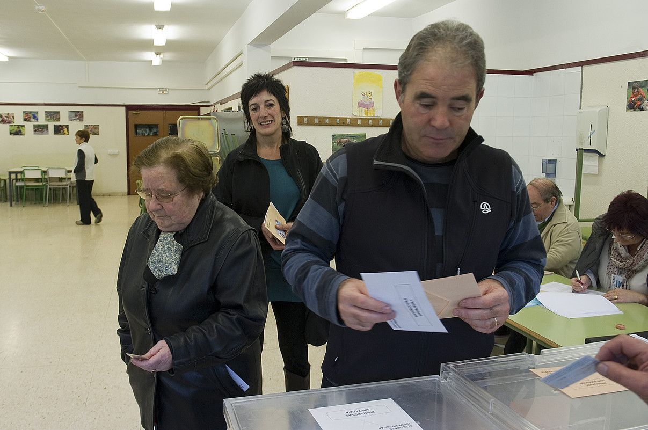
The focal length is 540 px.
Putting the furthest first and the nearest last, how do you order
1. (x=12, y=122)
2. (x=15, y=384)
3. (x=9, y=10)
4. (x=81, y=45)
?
(x=12, y=122), (x=81, y=45), (x=9, y=10), (x=15, y=384)

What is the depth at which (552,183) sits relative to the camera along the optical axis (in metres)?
4.06

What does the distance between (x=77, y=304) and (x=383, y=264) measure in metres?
4.94

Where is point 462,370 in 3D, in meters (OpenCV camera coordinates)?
(0.37, 0.41, 1.44)

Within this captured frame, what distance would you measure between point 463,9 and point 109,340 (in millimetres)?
6978

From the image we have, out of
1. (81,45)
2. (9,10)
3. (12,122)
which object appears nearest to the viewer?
(9,10)

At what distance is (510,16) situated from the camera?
7.34 meters

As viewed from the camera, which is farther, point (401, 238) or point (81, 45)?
point (81, 45)

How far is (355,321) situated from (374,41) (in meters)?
9.34

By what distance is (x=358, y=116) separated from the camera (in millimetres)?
5852

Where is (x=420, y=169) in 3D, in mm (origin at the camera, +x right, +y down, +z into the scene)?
(262, -123, 1479)

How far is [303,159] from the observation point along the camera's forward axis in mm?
3064

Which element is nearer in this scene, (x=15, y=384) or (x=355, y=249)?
(x=355, y=249)

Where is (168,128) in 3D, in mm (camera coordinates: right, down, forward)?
(-4608, -2558, 16062)

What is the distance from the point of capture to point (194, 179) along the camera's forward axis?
194 centimetres

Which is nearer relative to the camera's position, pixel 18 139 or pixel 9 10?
pixel 9 10

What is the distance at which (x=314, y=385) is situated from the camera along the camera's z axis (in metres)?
3.53

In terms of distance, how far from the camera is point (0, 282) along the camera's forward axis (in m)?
6.25

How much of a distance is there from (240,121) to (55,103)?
38.4 feet

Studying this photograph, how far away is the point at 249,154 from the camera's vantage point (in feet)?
9.74

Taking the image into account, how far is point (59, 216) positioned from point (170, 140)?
432 inches

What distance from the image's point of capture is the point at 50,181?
1387 centimetres

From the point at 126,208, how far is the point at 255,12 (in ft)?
22.9
